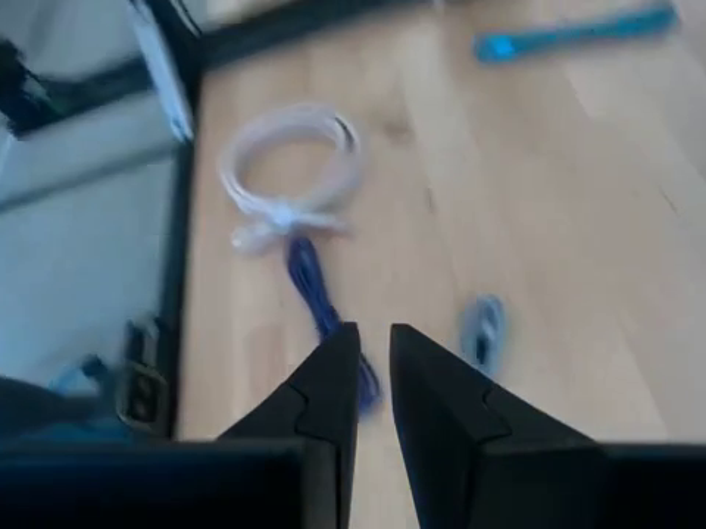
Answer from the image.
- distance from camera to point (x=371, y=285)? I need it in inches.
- 15.1 inches
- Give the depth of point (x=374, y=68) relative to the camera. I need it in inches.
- 20.2 inches
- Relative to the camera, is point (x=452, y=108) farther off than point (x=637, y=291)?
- Yes
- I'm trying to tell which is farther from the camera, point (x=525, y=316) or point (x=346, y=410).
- Point (x=525, y=316)
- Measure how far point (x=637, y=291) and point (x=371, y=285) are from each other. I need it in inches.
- 7.3 inches
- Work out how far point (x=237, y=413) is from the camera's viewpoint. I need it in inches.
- 14.2 inches
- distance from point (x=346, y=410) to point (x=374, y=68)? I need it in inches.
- 19.8 inches
